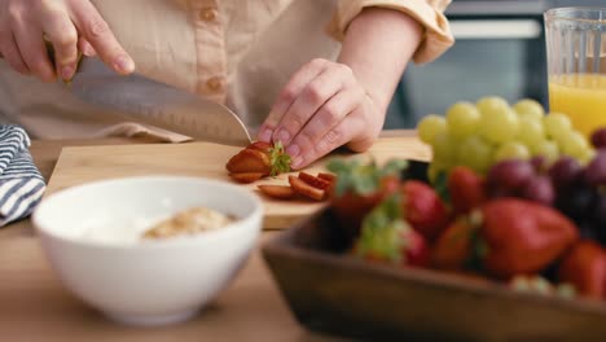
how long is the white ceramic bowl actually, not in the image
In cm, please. approximately 12.6 centimetres
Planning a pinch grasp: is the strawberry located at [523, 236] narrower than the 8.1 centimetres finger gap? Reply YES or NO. YES
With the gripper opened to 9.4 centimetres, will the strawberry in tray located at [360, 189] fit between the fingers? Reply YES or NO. YES
